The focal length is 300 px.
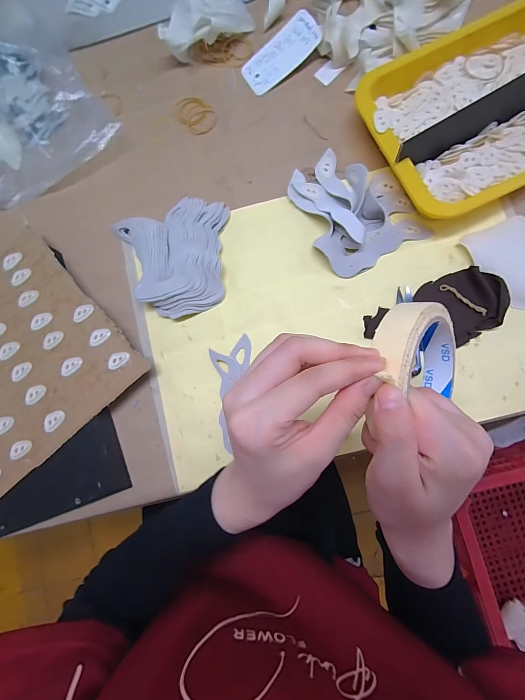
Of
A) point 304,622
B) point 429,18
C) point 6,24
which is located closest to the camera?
point 304,622

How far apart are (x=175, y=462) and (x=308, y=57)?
1.746 feet

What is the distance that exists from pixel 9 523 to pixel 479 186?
2.066 ft

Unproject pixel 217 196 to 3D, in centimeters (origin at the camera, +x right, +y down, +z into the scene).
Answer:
(-5.6, -19.3, 37.6)

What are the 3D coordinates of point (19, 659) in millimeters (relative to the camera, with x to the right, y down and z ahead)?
(-166, 212, 205)

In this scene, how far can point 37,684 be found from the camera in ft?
0.63

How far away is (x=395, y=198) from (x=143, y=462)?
0.43 meters

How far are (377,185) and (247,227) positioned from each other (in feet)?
0.54

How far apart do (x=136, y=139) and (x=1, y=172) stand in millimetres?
181

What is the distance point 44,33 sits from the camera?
411 millimetres

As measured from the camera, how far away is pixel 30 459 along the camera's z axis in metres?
0.33

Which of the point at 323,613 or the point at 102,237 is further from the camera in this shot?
the point at 102,237

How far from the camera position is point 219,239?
370 millimetres

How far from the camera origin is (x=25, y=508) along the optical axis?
32.5 cm

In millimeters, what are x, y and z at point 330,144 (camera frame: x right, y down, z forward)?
(86, -259, 376)

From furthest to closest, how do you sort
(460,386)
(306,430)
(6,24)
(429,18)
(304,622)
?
(6,24) > (429,18) > (460,386) > (304,622) > (306,430)

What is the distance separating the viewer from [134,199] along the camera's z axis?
0.39 m

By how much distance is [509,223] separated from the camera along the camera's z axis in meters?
0.34

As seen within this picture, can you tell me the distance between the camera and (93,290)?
37.6cm

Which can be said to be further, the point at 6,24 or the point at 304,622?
the point at 6,24

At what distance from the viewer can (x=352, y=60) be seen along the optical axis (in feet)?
1.24

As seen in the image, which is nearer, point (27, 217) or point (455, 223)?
point (455, 223)

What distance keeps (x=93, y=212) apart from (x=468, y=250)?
46.5 cm
